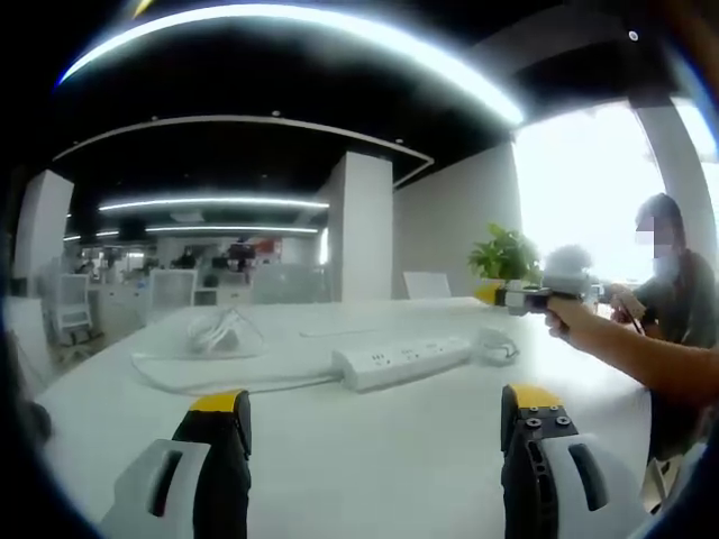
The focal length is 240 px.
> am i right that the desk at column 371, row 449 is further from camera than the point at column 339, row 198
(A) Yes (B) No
B
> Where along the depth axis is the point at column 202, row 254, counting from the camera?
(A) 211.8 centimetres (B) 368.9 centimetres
B
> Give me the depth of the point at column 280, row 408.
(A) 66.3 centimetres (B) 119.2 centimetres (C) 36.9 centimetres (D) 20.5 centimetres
D
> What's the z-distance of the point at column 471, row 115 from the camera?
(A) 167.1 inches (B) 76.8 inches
B
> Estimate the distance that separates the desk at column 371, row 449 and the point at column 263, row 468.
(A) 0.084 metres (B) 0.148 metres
A
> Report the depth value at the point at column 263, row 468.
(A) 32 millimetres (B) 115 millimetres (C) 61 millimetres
B
